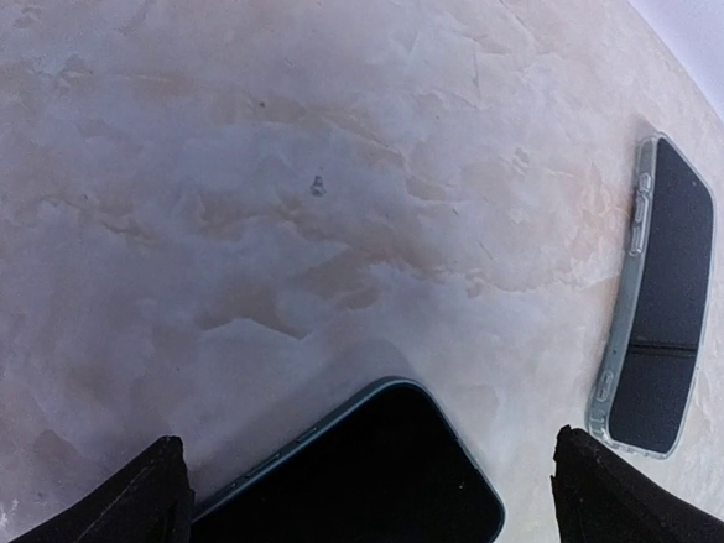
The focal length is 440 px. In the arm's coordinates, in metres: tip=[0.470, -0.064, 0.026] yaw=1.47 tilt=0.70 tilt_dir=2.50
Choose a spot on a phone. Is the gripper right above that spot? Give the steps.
Phone: at (640, 395)
Where the gripper would land: (344, 442)
Offset right in the image ≈ 0.128 m
Offset up in the image ≈ -0.007 m (as if seen from straight overhead; perspective puts the point's pixel above the landing spot)
Image right, in the arm's axes = (cos(yaw), sin(yaw)) = (cos(1.47), sin(1.47)) = (0.101, 0.995)
Image up, in the arm's axes = (-sin(yaw), cos(yaw)) = (-0.995, 0.101)
Move = offset right × image right + offset up × image up = 0.128 × (0.101, 0.995) + (-0.007) × (-0.995, 0.101) = (0.020, 0.127) m
New position = tip + move = (0.470, -0.064) + (0.020, 0.127) = (0.490, 0.063) m
Distance to move = √(0.020² + 0.127²) = 0.129 m
Lined up (within 0.02 m)? 0.129 ≥ 0.02, so no
